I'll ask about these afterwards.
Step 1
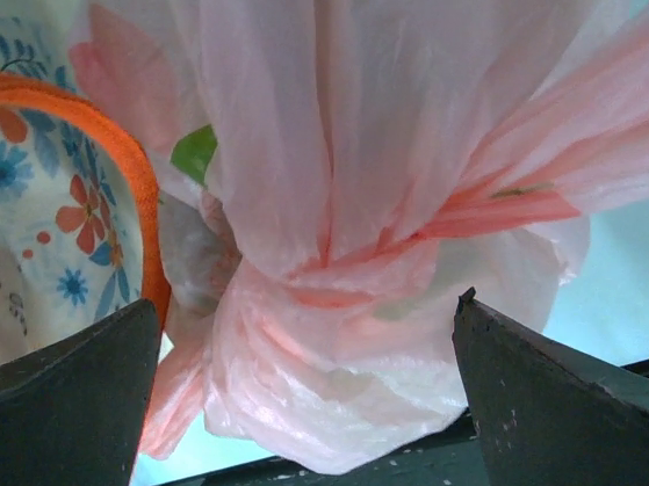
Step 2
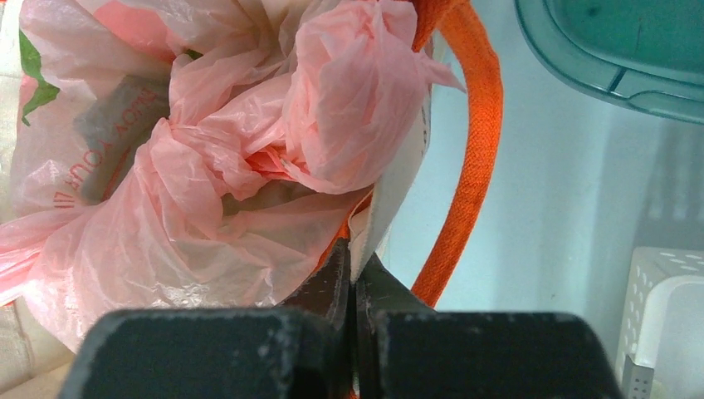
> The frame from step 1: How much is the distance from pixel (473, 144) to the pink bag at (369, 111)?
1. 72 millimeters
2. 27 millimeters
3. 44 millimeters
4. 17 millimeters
3.
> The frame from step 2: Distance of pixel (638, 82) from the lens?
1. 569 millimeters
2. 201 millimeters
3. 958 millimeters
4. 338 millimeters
2.
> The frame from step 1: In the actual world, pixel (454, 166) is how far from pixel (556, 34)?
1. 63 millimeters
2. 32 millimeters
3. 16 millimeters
1.
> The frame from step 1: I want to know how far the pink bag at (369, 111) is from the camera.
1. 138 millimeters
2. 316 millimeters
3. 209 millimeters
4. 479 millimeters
3.
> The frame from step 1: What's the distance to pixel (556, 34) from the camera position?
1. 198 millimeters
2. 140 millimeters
1.
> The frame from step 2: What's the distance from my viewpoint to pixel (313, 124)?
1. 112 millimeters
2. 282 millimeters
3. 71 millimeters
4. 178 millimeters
1.
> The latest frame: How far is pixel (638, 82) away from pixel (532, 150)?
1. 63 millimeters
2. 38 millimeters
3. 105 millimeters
3.
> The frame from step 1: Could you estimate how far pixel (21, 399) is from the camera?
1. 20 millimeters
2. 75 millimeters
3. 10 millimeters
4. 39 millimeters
2.
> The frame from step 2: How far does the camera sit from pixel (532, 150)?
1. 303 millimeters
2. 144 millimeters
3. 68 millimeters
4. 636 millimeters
1.
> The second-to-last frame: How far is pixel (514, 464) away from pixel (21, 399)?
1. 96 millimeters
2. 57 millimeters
1.
